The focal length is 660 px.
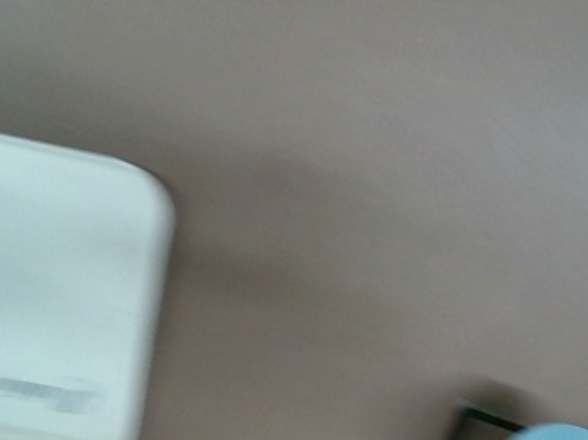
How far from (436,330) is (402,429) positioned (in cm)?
7.7

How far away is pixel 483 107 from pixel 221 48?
6.78 inches

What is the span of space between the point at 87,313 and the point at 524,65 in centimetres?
33.4

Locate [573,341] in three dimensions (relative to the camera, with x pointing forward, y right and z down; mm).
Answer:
(438, 195, 85)

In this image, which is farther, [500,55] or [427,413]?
[427,413]

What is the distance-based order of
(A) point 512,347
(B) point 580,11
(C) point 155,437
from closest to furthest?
(B) point 580,11 → (A) point 512,347 → (C) point 155,437

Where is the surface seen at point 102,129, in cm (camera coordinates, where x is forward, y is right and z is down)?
(44.2, -12.2, -5.8)

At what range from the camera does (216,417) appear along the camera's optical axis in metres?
0.465

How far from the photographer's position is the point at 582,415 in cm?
44.4

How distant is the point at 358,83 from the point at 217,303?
0.572 ft

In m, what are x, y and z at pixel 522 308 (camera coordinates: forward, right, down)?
(0.437, 0.158, 0.061)

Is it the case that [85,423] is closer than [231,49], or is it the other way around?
[231,49]

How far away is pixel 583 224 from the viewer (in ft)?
1.398

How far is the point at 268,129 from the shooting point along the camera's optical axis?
434mm

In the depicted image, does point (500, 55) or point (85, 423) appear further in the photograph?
point (85, 423)

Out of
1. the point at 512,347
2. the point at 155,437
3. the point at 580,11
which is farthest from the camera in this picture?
the point at 155,437

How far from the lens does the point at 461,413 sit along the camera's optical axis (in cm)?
44.8

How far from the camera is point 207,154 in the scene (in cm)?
43.9

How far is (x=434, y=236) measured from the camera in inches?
17.14

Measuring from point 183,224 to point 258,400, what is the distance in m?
0.133

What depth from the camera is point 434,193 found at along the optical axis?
431 mm

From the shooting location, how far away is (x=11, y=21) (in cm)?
43.7

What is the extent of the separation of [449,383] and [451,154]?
6.28 inches
